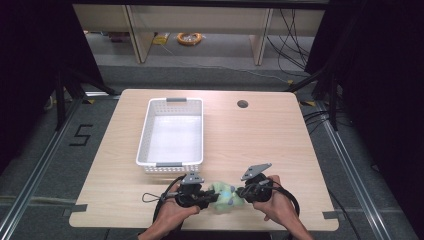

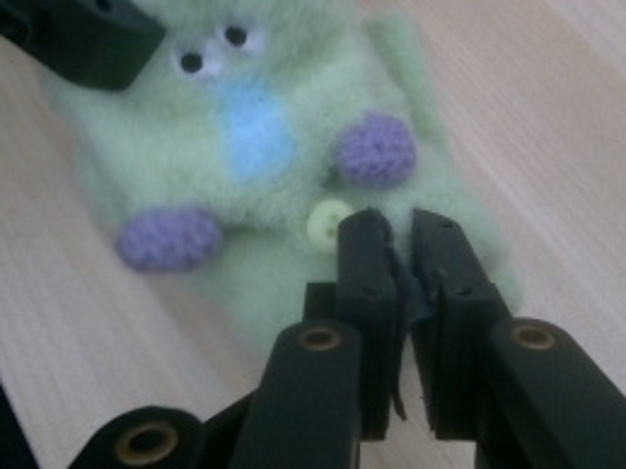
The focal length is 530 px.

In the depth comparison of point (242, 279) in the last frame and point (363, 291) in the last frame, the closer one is point (363, 291) in the last frame.
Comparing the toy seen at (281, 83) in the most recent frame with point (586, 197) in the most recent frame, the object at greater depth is point (586, 197) in the most recent frame.
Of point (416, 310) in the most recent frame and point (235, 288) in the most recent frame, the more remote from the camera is point (235, 288) in the most recent frame.
